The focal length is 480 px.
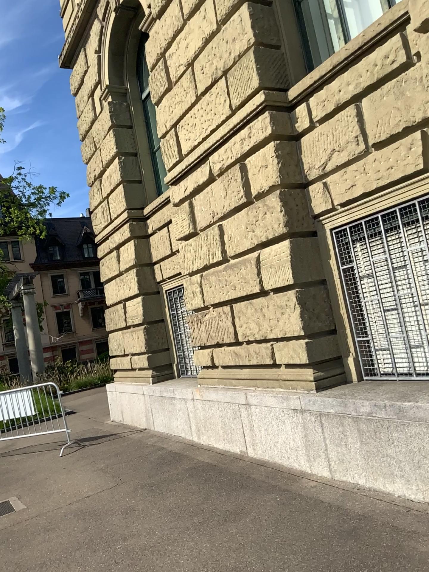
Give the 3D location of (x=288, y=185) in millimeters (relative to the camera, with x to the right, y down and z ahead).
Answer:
(765, -965, 4871)

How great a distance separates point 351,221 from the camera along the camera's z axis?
4.51m

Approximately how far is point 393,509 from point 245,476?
4.95ft

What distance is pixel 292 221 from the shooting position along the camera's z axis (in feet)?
15.8

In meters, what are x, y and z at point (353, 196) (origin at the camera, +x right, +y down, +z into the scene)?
(1.29, -0.77, 4.39)

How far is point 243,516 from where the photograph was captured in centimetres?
377

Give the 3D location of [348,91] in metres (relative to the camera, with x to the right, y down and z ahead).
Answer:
(1.22, -1.70, 4.29)

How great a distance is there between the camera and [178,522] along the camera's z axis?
3844 millimetres

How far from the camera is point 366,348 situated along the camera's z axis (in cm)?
472

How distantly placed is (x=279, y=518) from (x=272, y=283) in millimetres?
2159

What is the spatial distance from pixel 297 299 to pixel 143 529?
2.47 m

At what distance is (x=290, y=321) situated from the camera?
15.6 ft

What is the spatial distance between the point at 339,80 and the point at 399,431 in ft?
10.1

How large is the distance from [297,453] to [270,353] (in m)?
1.00

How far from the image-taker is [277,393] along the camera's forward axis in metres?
4.88

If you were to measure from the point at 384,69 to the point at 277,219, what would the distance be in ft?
5.44

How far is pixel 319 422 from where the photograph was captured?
4324mm

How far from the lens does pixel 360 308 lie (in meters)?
4.75
